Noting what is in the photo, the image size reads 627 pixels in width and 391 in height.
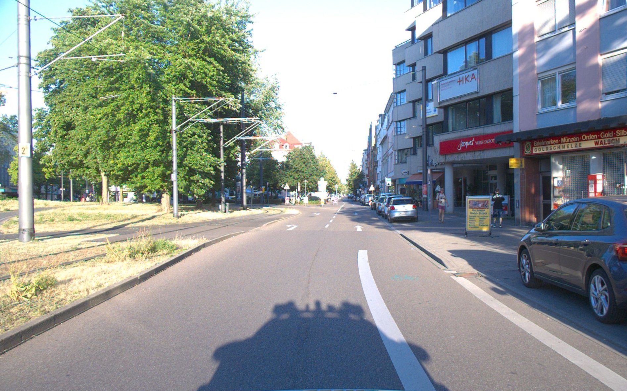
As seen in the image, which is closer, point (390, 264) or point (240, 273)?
point (240, 273)

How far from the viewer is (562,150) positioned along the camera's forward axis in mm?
21340

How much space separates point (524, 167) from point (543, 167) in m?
0.95

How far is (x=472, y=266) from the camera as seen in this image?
11.5 metres

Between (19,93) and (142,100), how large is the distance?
16651mm

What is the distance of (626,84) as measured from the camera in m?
18.9

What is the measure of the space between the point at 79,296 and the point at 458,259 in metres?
8.23

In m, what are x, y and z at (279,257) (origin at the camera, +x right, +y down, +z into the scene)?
(-0.85, 1.51, 13.66)

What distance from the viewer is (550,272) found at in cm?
801

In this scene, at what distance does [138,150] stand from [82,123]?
10.1m

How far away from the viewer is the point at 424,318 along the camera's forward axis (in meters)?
6.77

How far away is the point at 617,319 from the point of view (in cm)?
619

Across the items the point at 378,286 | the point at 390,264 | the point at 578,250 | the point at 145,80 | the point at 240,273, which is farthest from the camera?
the point at 145,80

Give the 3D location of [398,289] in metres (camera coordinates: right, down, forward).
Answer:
(1.43, 1.51, 8.99)

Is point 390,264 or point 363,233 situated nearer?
point 390,264

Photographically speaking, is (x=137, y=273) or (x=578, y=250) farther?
(x=137, y=273)

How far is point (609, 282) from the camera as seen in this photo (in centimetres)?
638

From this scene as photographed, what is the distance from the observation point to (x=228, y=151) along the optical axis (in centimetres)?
4692

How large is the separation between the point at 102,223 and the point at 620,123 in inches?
945

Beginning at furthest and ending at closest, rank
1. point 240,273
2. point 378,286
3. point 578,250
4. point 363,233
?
1. point 363,233
2. point 240,273
3. point 378,286
4. point 578,250

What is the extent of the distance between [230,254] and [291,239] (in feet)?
17.3

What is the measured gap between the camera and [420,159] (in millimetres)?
49931

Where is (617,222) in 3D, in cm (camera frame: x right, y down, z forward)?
(366, 31, 640)
